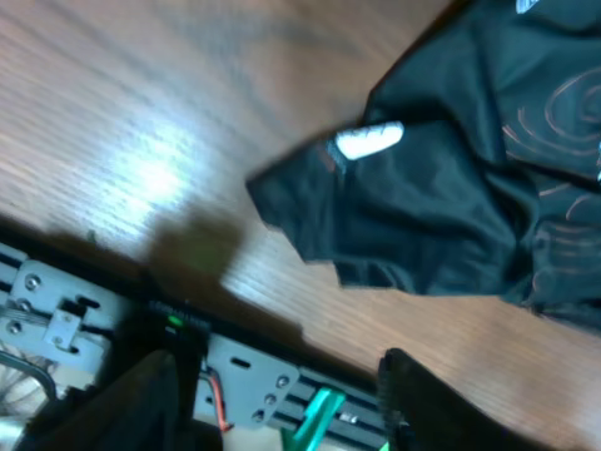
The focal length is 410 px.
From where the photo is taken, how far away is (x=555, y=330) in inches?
13.69

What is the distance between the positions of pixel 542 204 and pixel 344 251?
14.5cm

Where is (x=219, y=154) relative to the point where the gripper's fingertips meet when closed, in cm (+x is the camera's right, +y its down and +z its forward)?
(-4.6, -7.9, 16.4)

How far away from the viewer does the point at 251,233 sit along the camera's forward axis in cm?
28.2

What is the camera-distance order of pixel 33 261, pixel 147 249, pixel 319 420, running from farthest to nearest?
pixel 319 420, pixel 147 249, pixel 33 261

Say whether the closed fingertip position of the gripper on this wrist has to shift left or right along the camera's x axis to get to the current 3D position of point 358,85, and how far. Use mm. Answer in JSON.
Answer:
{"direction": "right", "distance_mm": 42}

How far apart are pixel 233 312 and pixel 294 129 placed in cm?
14.2

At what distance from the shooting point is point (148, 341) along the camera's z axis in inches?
10.20

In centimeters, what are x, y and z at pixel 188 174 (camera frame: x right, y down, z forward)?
(-7.3, -3.3, 26.1)

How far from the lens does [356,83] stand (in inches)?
9.98

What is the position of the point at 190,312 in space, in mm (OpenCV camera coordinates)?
(-78, 61, 283)

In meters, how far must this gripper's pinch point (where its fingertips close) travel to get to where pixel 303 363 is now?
0.22

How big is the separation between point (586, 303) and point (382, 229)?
0.620 ft

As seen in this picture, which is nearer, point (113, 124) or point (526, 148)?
point (113, 124)

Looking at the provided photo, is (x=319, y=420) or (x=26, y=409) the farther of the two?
(x=319, y=420)

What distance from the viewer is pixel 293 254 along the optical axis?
0.29m

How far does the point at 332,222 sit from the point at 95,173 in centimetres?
15.9

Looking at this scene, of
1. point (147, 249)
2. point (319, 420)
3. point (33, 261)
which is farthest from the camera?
point (319, 420)

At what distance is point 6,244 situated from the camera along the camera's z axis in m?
0.24

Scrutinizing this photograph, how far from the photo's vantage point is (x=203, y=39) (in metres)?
0.23

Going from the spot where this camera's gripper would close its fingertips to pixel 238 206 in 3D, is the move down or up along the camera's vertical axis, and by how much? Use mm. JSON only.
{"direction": "up", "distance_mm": 47}

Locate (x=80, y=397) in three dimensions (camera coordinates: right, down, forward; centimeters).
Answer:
(-12.4, 9.7, 22.1)

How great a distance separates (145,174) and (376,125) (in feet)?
0.50

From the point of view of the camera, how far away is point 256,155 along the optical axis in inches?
10.32

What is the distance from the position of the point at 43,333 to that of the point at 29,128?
4.95 inches

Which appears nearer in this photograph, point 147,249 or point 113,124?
point 113,124

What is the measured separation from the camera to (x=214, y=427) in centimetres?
28.2
